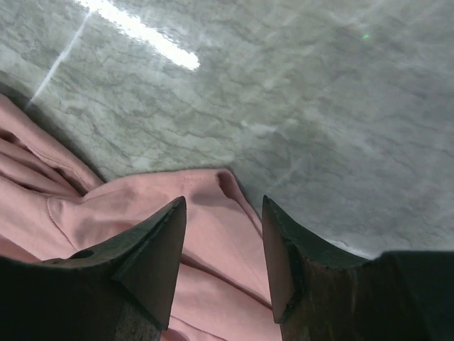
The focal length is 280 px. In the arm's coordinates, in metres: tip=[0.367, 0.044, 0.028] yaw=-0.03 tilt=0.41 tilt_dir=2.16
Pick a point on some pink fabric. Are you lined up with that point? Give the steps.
Pink fabric: at (59, 211)
Where the gripper would land: (229, 188)
Error right in the picture ≈ -0.102 m
Error up in the picture ≈ -0.017 m
Picture right, in the arm's axes = (cos(yaw), sin(yaw)) = (cos(-0.03), sin(-0.03)) = (1.000, -0.030)
Picture up, in the arm's axes = (-sin(yaw), cos(yaw)) = (0.030, 1.000)
Move = error right × picture right + error up × picture up = -0.102 × (1.000, -0.030) + (-0.017) × (0.030, 1.000) = (-0.103, -0.014) m
Target = tip + move = (0.367, 0.044) + (-0.103, -0.014) = (0.264, 0.030) m
Length of the move = √((-0.103)² + (-0.014)²) = 0.104 m
Lined up (within 0.02 m)? 0.104 ≥ 0.02, so no
